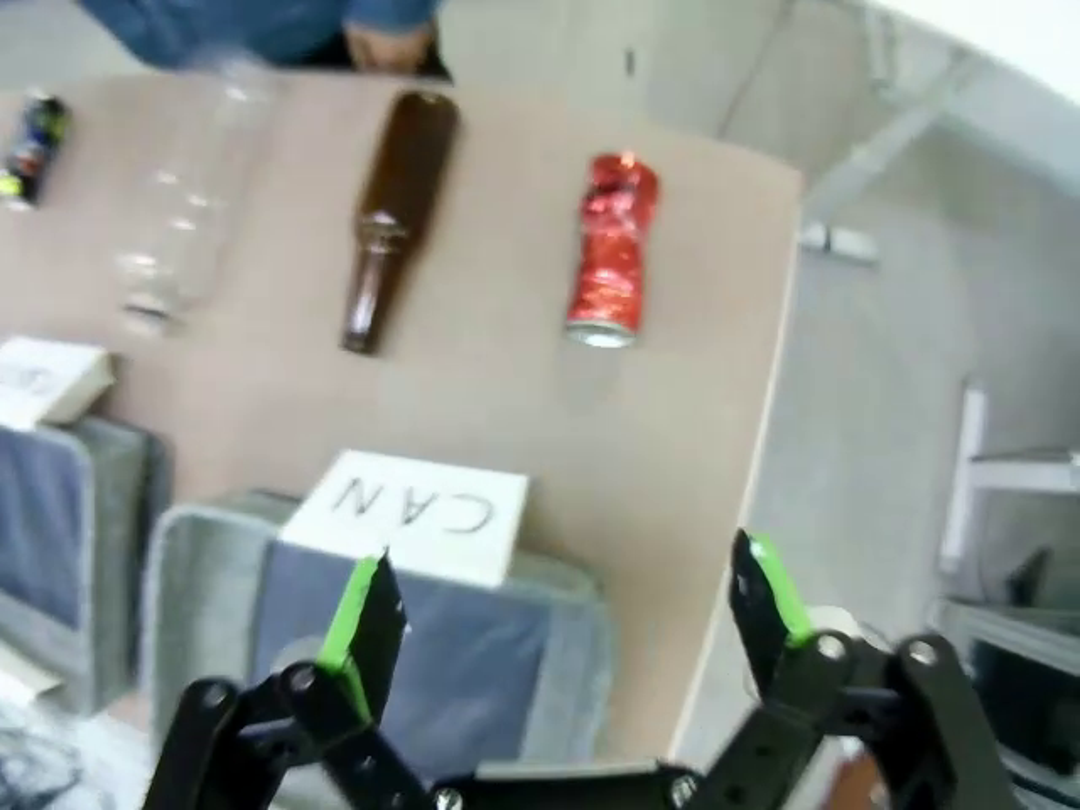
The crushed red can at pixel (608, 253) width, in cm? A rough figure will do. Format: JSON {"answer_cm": 4}
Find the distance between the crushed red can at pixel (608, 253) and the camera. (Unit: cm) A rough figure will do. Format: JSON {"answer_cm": 39}
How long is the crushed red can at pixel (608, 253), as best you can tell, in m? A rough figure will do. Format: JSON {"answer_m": 0.13}
